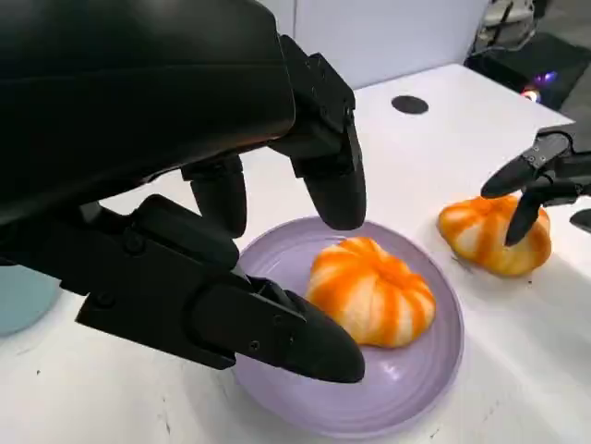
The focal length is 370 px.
Looking through the camera, the lavender plate at 369,398 is about 27.4 cm away.
The photo places the spot at 51,339 at a depth of 30.3 cm.
In terms of distance to the camera, between the spot at 524,356 and the spot at 461,205 the larger belongs to the spot at 461,205.
Going straight from the lavender plate at 369,398 to the orange-and-white striped bread at 369,291 covers 8.0 cm.
A string stretched from the spot at 51,339 to the spot at 375,318 would measure 27.0 cm.
The range from the camera to the orange-and-white striped bread at 369,291 is 28.8 cm.
The actual distance between the spot at 165,356 and the spot at 461,205 is close to 32.3 cm.
